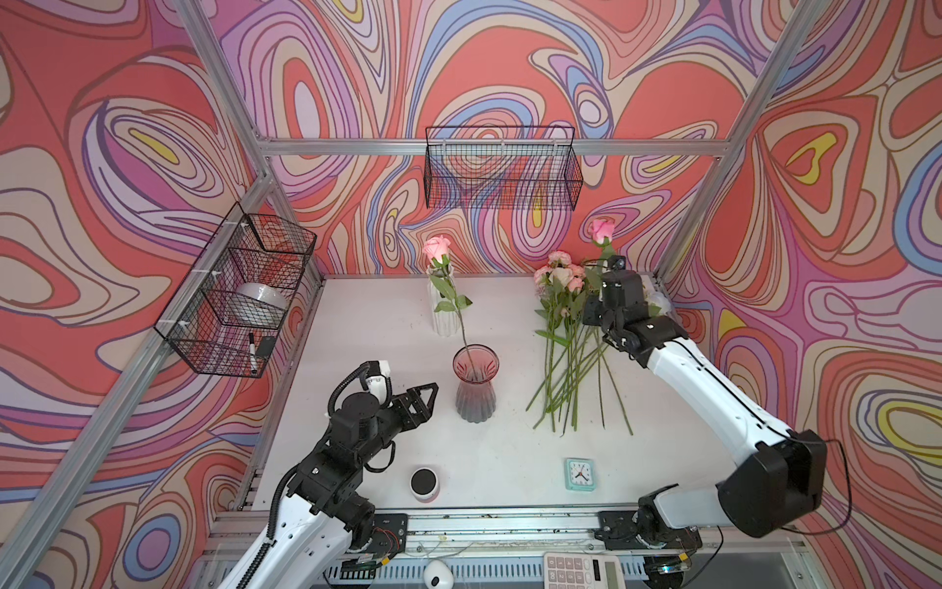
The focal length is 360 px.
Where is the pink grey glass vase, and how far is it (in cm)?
(475, 366), 82.0 cm
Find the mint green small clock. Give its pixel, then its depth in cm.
(580, 472), 80.9 cm
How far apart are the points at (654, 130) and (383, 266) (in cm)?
89.9
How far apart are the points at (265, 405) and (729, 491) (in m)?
1.02
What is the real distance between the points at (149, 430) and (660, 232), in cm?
137.1
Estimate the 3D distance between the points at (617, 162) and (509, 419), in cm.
75.7
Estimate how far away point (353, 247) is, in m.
1.18
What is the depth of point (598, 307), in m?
0.74
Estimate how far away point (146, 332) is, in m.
0.61
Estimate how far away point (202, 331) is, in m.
0.70
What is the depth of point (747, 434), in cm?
43.5
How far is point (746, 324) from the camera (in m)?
0.89
